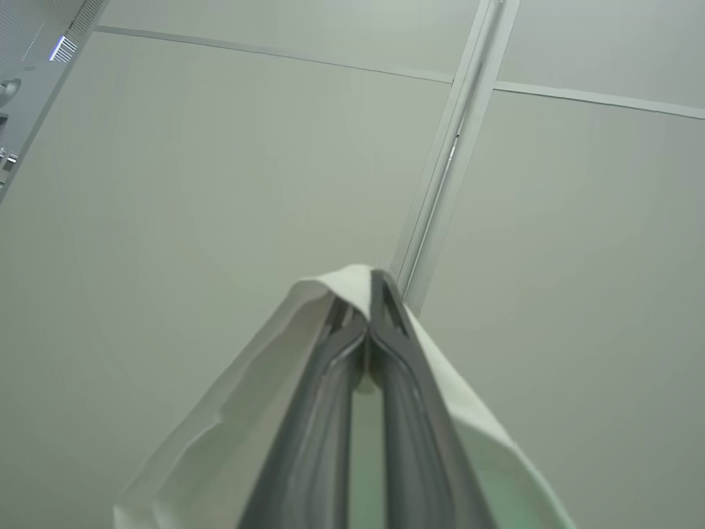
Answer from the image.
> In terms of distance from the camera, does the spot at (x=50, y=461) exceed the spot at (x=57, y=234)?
no
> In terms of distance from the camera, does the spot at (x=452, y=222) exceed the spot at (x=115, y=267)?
no
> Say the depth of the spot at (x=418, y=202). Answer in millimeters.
roughly 655 millimeters
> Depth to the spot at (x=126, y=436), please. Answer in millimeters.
roughly 669 millimeters
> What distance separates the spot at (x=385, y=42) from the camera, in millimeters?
roughly 737 millimeters
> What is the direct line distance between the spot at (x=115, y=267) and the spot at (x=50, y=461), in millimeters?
roughly 385 millimeters
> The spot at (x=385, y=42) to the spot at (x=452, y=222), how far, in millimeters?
roughly 414 millimeters
